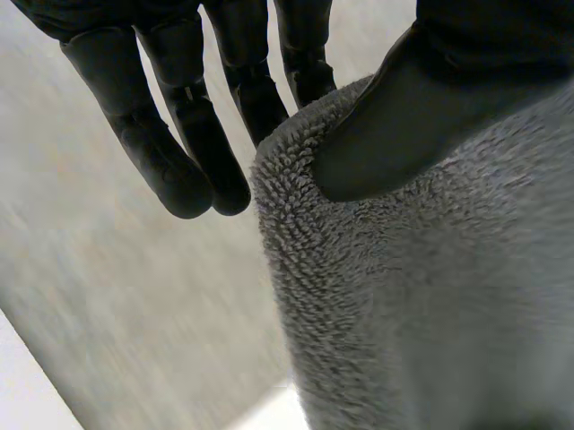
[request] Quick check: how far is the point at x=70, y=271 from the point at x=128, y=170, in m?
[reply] 0.219m
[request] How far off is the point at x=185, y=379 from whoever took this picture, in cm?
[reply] 66.2cm
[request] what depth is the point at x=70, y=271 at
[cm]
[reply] 65.4cm
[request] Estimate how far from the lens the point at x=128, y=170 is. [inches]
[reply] 27.0in
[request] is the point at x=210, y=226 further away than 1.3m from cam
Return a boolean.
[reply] false
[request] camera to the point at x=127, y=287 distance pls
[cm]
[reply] 66.5cm
